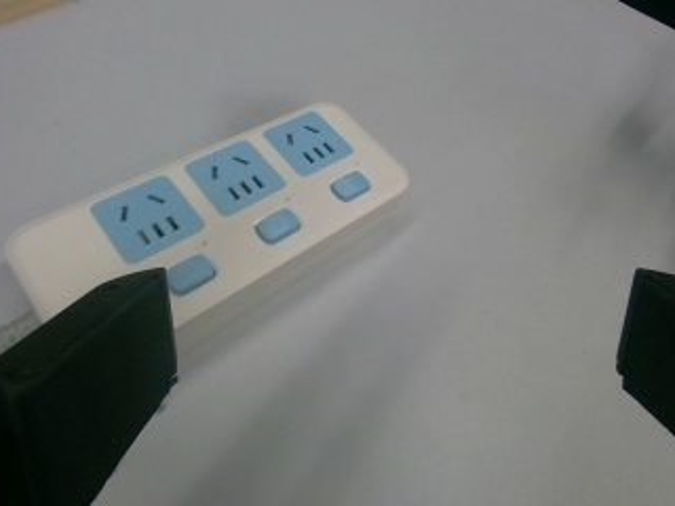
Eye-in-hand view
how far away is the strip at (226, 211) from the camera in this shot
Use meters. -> 0.198
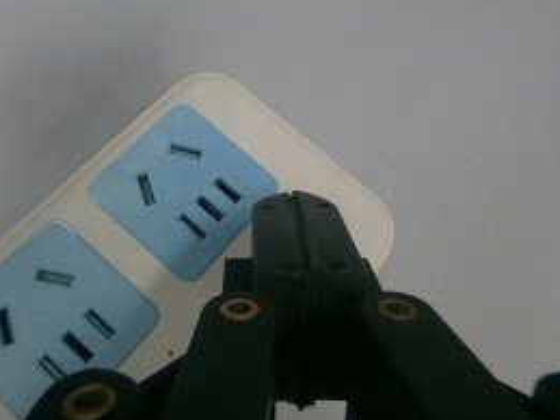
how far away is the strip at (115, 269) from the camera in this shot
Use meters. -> 0.103
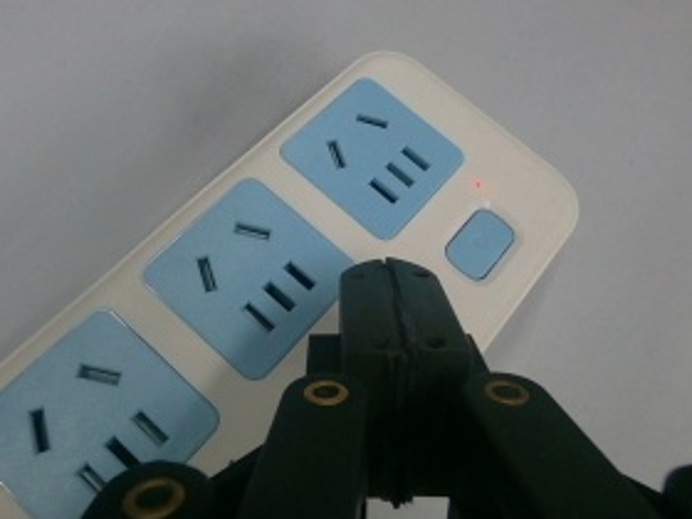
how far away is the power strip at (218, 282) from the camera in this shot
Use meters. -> 0.111
